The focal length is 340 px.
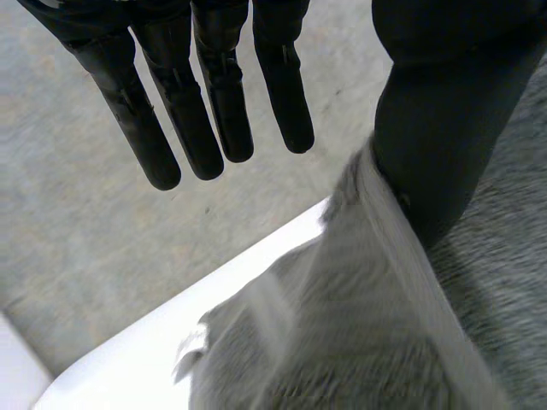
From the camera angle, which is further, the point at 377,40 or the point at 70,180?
the point at 377,40

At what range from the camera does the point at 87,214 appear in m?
0.563

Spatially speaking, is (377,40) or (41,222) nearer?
(41,222)

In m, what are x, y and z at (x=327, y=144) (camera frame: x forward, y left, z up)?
(0.669, -0.106, 0.126)

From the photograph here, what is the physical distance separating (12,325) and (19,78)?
0.397m

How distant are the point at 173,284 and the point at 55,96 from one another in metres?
0.371

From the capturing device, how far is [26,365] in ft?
1.681

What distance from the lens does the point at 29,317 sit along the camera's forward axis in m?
0.544

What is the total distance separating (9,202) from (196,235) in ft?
0.981

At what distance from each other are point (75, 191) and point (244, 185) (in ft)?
0.936

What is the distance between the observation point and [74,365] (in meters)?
0.544

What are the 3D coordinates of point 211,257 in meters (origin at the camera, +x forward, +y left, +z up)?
(0.616, 0.115, -0.091)

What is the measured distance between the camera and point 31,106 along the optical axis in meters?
0.538

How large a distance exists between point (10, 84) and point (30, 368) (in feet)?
1.467

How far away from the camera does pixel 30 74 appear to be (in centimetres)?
53.7

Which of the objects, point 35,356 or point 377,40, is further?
point 377,40

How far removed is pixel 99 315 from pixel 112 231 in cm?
14.7

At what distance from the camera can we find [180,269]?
60.3cm

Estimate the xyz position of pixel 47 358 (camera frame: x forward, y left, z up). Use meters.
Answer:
(0.549, 0.375, -0.249)

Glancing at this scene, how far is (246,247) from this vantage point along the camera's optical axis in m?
0.631

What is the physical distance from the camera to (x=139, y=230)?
58.4 centimetres
